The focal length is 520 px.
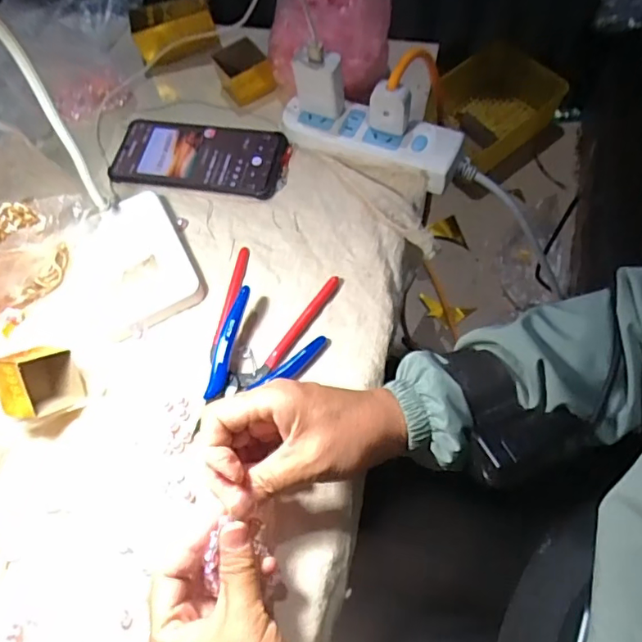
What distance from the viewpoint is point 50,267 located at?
0.456m

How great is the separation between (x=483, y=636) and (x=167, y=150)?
0.513 meters

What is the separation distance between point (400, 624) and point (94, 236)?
1.376ft

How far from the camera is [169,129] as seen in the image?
1.685ft

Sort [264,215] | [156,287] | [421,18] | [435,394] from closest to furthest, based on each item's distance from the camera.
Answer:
[435,394] → [156,287] → [264,215] → [421,18]

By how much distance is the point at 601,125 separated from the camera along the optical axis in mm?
1121

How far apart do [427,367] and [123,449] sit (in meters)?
0.236

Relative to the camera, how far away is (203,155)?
494 millimetres

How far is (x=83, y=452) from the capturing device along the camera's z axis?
39.5 cm

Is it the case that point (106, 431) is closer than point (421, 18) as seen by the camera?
Yes

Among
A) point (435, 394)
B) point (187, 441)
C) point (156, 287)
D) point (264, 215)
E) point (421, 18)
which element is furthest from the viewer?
point (421, 18)

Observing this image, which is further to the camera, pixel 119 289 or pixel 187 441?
pixel 119 289

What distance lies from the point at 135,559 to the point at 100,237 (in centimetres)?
26.1

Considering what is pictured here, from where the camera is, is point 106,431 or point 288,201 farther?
point 288,201

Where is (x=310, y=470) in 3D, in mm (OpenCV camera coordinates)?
(-6, 91, 316)

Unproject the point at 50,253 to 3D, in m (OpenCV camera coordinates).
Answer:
(-0.238, -0.059, 0.458)

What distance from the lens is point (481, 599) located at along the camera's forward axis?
461mm

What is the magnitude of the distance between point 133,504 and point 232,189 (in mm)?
280

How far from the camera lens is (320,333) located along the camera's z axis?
42.1 centimetres

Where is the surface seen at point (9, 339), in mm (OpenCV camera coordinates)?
(-260, 15, 436)

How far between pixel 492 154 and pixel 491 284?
0.929 feet

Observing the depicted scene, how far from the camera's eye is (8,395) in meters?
0.373

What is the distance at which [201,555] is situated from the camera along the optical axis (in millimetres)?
311
